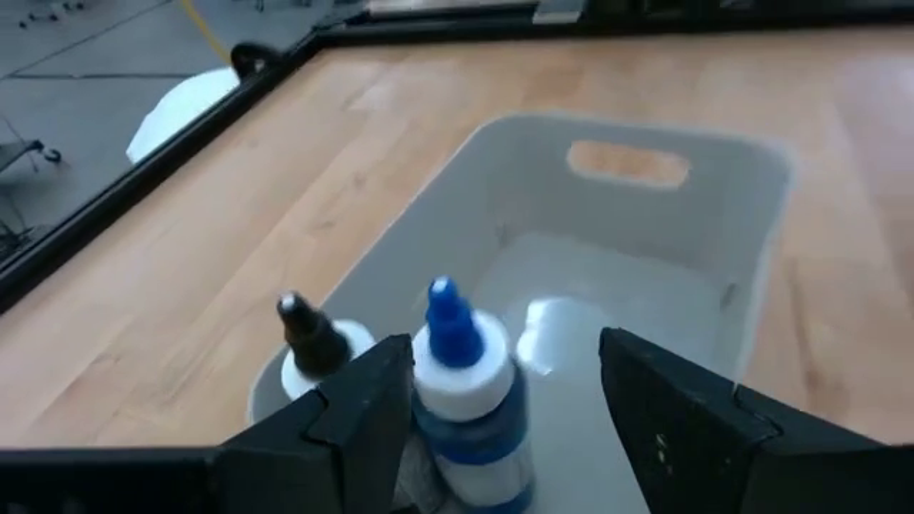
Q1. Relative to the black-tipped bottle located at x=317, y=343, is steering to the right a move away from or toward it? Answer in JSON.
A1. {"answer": "away from"}

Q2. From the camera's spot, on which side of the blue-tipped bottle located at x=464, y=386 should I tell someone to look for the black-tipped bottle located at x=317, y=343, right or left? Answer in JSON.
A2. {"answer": "left"}

